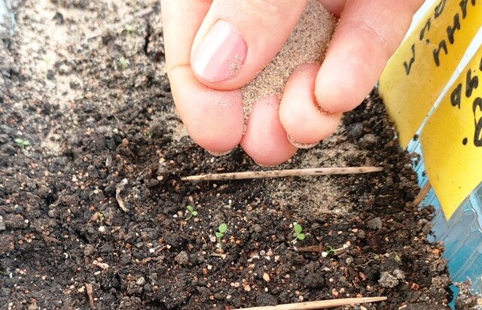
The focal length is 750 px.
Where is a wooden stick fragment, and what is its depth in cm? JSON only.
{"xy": [285, 173], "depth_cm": 23.9}
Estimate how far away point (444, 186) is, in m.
0.21
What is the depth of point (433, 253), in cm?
21.7
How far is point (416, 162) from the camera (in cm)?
23.7
